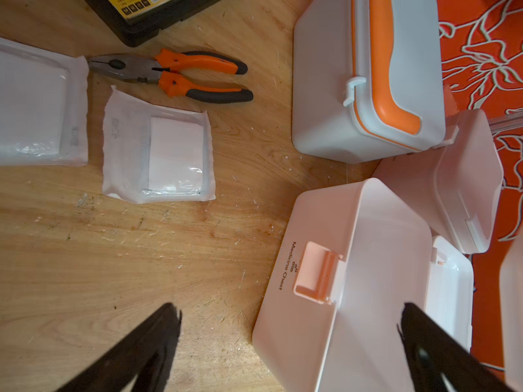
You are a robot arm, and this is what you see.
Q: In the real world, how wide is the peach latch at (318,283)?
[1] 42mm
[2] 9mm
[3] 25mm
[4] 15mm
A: [1] 42mm
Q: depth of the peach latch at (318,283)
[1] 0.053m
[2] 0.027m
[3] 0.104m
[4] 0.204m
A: [4] 0.204m
